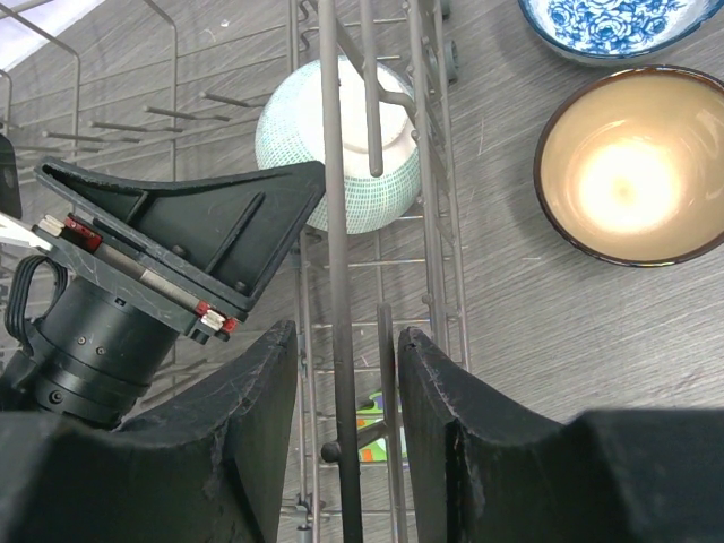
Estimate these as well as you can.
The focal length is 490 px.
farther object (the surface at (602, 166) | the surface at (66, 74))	The surface at (66, 74)
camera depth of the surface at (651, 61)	32 cm
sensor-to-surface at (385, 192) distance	28 cm
